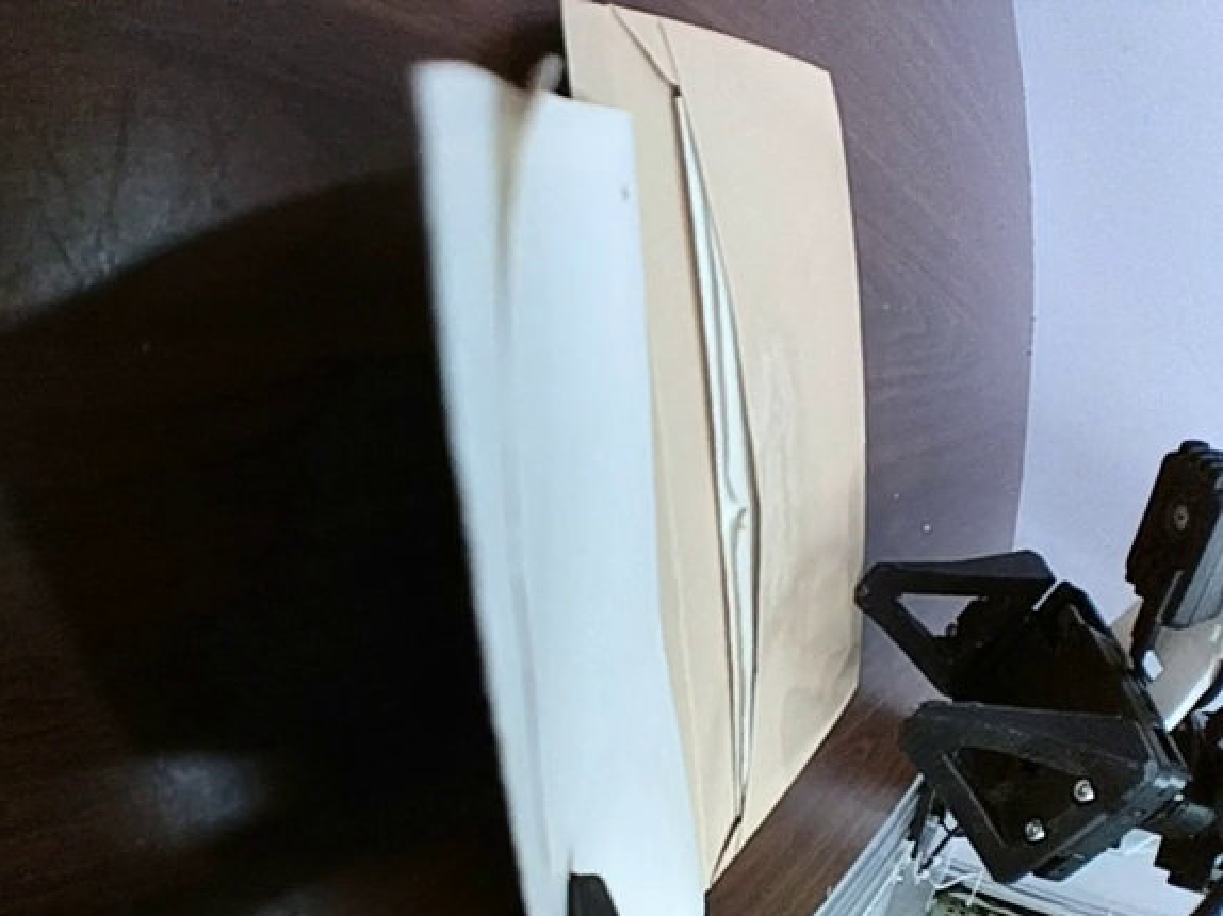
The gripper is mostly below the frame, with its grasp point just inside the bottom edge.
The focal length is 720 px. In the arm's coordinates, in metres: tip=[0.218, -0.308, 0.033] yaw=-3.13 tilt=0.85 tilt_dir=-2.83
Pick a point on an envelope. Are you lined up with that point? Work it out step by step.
Envelope: at (746, 224)
Spot straight below the gripper: (442, 826)
Gap right in the picture ≈ 0.084 m
Gap up in the picture ≈ 0.110 m
Picture right, in the arm's axes = (cos(yaw), sin(yaw)) = (cos(-3.13), sin(-3.13)) = (-1.000, -0.012)
Picture up, in the arm's axes = (-sin(yaw), cos(yaw)) = (0.012, -1.000)
Move = gap right × picture right + gap up × picture up = 0.084 × (-1.000, -0.012) + 0.110 × (0.012, -1.000) = (-0.083, -0.111) m
Goal = tip + move = (0.218, -0.308) + (-0.083, -0.111) = (0.135, -0.419) m
Length of the move = √((-0.083)² + (-0.111)²) = 0.139 m
Lined up (within 0.02 m)? 0.139 ≥ 0.02, so no
